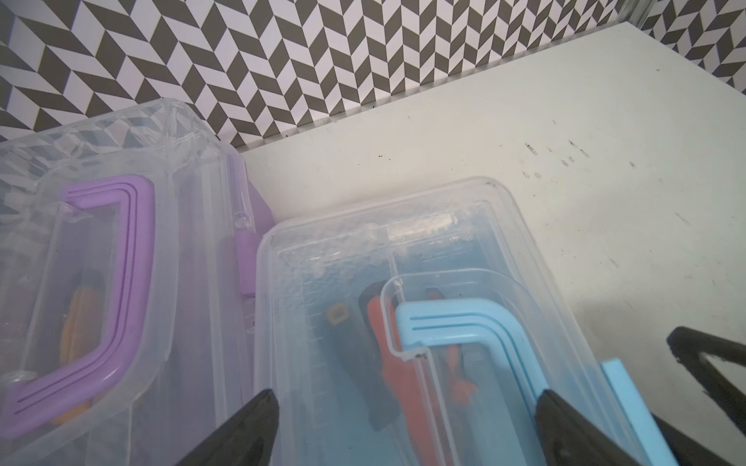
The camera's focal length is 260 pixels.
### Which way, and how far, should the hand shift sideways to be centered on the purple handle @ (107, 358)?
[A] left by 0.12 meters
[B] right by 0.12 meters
[A] left by 0.12 meters

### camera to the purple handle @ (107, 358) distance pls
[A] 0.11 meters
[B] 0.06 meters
[A] 0.11 meters

